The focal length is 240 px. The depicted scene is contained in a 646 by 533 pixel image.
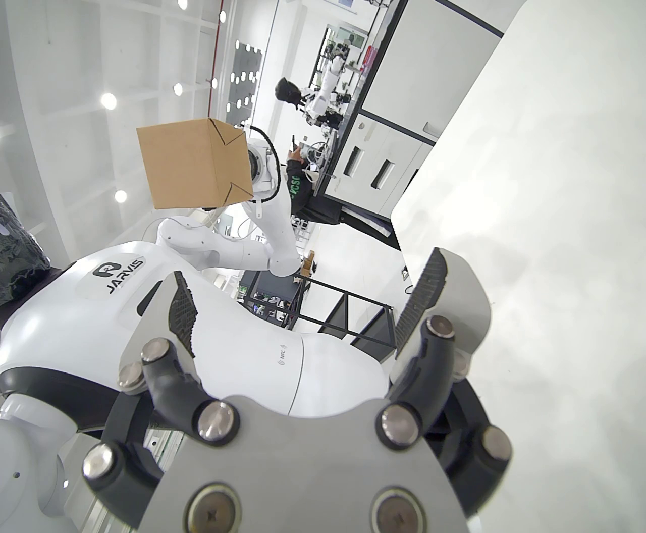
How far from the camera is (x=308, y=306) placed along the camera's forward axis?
451.6 cm

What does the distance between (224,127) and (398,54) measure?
2.548 feet

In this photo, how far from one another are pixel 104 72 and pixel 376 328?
208.75 inches

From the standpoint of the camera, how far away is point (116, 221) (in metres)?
4.687

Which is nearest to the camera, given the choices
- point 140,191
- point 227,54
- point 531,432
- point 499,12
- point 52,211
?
point 531,432

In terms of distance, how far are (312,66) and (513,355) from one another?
7152 mm

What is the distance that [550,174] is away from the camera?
0.301m

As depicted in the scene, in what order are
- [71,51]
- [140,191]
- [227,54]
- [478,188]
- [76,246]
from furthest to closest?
[227,54], [140,191], [76,246], [71,51], [478,188]

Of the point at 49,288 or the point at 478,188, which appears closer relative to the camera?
the point at 49,288

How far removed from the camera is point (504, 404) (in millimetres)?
267

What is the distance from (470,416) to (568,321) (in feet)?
0.951

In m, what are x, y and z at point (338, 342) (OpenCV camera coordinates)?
(0.056, 0.182, 0.499)

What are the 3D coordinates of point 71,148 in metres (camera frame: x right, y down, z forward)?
(-3.633, -1.612, 3.476)

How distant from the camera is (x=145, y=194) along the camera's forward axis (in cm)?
512.0

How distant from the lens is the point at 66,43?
111.44 inches

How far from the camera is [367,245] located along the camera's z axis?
10.895ft

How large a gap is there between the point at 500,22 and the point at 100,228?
585.0 cm

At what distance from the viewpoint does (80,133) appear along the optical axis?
3520 millimetres

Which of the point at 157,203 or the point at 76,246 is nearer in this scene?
the point at 157,203

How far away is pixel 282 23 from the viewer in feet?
17.468

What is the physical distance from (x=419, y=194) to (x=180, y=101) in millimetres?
6476

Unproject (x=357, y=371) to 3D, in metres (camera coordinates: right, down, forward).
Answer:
(0.087, 0.223, 0.456)

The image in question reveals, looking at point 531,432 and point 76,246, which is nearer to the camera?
point 531,432
